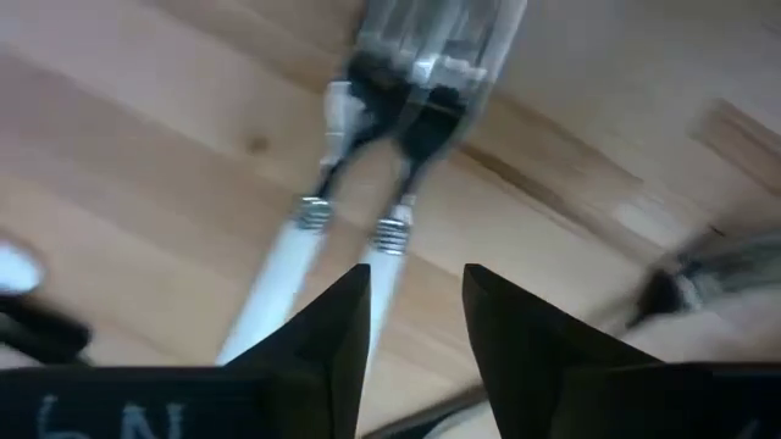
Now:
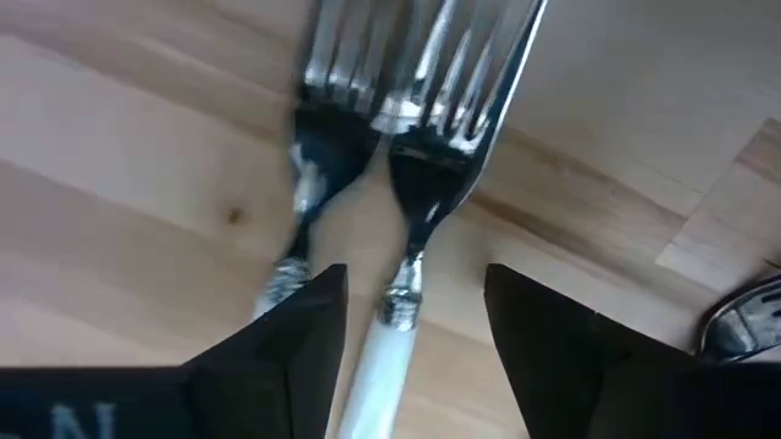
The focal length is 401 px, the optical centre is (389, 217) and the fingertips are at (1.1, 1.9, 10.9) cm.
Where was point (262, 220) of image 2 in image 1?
[282, 150]
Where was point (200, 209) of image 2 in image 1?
[230, 135]
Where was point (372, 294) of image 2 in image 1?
[368, 224]
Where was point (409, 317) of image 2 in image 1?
[400, 246]
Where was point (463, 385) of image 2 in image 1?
[436, 313]
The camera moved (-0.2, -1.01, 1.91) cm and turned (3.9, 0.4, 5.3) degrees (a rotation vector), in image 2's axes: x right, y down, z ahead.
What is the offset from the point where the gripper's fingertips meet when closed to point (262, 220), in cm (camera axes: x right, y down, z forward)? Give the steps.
In image 1: (282, 150)
Lens distortion: small
Corrected for the turn = (282, 150) rotated by (-3.9, -0.4, -5.3) degrees = (275, 188)
Disparity in y = 188 - 220 = -32 px
Pixels from centre = 188 - 217 = -29 px
Depth = (focal length * move down - pixels from centre * move ahead) / disparity = (401 * (-1.01) - (-29) * 1.91) / (-32) = (-405.01 - (-55.39)) / (-32) = -349.62 / (-32) = 10.9 cm
Right of the camera = (x - centre x) * depth / focal length = (262 - 389) * 10.9 / 401 = -3.5 cm
Down from the camera = (y - centre y) * depth / focal length = (220 - 217) * 10.9 / 401 = 0.1 cm
Offset = (right, down, depth) - fingertips = (-3.5, 0.1, 10.9) - (1.1, 1.9, 10.9) = (-4.6, -1.8, 0.0) cm
Between the fingers? maybe
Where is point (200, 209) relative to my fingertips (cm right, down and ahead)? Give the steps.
In image 1: (230, 135)
Lens distortion: small
Corrected for the turn = (230, 135) rotated by (-3.9, -0.4, -5.3) degrees = (223, 178)
Disparity in y = 178 - 209 = -31 px
Pixels from centre = 178 - 217 = -39 px
Depth = (focal length * move down - pixels from centre * move ahead) / disparity = (401 * (-1.01) - (-39) * 1.91) / (-31) = (-405.01 - (-74.49)) / (-31) = -330.52 / (-31) = 10.7 cm
Right of the camera = (x - centre x) * depth / focal length = (200 - 389) * 10.7 / 401 = -5.0 cm
Down from the camera = (y - centre y) * depth / focal length = (209 - 217) * 10.7 / 401 = -0.2 cm
Offset = (right, down, depth) - fingertips = (-5.0, -0.2, 10.7) - (1.1, 1.9, 10.9) = (-6.1, -2.1, -0.2) cm
Between the fingers? no
